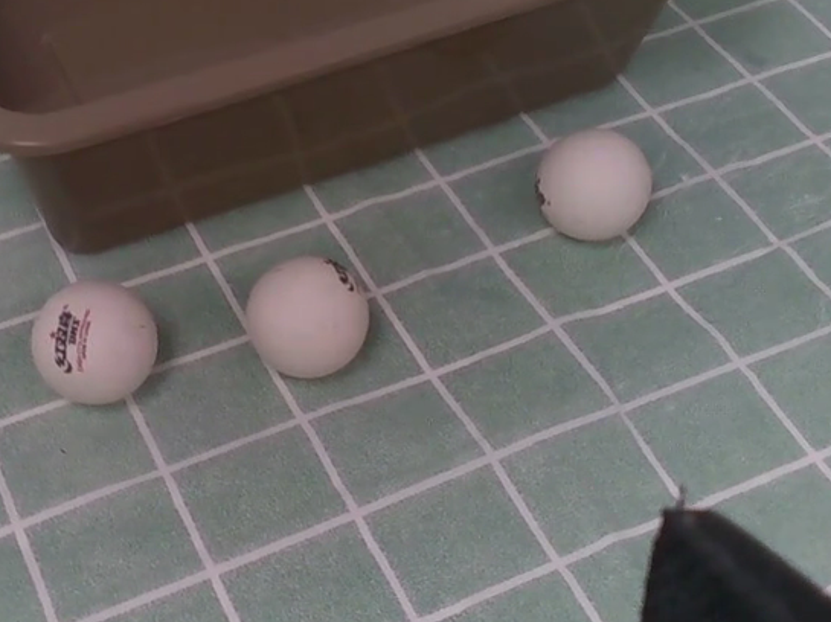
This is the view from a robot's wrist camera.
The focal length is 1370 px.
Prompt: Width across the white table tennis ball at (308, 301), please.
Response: 1.5 in

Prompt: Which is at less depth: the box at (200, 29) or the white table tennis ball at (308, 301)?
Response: the white table tennis ball

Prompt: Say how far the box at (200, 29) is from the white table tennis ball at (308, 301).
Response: 7.3 in

